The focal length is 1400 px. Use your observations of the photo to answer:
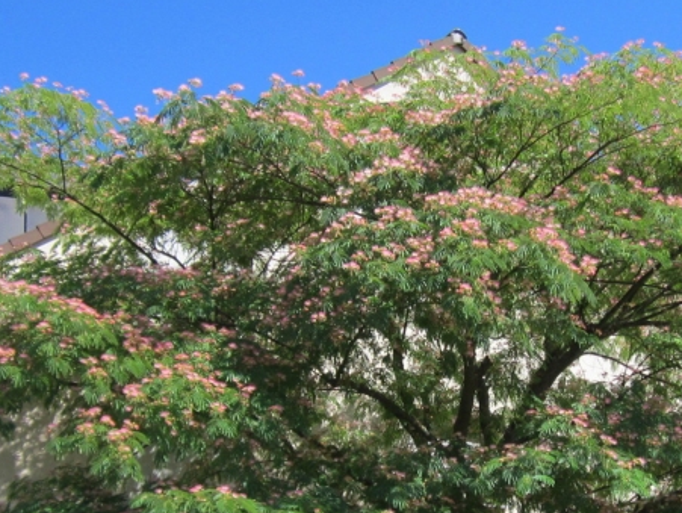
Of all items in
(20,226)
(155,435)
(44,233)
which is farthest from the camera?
(20,226)

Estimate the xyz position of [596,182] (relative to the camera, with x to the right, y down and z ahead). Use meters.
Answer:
(1.98, -0.58, 10.85)

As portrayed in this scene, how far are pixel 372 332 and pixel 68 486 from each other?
271 centimetres

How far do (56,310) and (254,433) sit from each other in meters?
1.61

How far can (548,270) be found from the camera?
9.51m

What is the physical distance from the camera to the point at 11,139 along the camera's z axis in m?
11.8

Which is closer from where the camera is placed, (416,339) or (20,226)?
(416,339)

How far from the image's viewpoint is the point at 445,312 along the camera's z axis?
32.4 feet

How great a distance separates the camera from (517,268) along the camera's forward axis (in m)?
9.95

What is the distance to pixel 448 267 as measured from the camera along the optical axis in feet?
31.2

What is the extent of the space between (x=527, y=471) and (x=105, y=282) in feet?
12.2

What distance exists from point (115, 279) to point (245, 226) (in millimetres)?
1128

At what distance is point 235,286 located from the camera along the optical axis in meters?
11.0

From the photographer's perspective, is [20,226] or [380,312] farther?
[20,226]

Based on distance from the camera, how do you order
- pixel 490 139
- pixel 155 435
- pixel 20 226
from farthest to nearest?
1. pixel 20 226
2. pixel 490 139
3. pixel 155 435

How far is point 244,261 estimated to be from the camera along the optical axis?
11451 millimetres

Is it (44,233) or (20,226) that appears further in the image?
(20,226)

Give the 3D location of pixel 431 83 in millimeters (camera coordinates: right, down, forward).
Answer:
(770, -1453, 11962)

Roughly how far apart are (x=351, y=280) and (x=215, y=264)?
220 centimetres

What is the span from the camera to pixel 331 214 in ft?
34.3

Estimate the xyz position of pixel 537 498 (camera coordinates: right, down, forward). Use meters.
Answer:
(1.45, 1.79, 10.23)

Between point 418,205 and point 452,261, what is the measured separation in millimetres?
1064

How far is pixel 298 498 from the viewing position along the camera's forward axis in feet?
31.3
